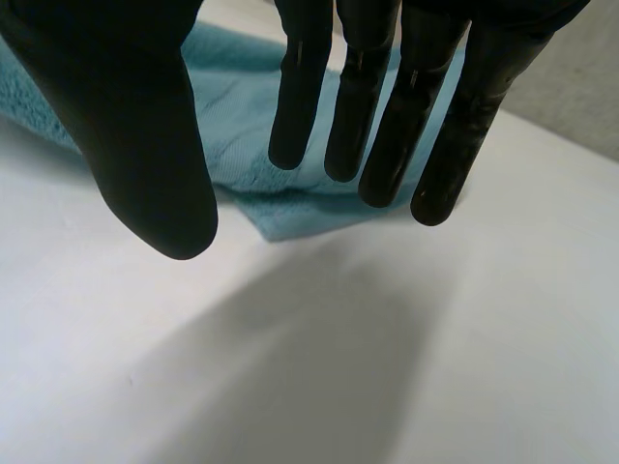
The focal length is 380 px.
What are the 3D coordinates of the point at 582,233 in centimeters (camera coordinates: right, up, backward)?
(29.6, -0.5, -40.4)

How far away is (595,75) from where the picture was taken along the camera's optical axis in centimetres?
51.9

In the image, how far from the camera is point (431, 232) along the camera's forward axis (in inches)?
14.27

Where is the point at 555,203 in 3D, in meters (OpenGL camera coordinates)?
(0.285, 0.029, -0.432)

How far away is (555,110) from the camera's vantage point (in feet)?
1.84

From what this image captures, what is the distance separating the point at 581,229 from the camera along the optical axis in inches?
16.09

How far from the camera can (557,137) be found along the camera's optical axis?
0.55 meters

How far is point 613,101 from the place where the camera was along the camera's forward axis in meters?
0.52

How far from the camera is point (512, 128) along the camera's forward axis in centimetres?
54.3

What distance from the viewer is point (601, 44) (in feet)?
1.66

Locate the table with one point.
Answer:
[388,367]

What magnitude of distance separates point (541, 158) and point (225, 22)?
51.4 centimetres

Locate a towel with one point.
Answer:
(241,127)
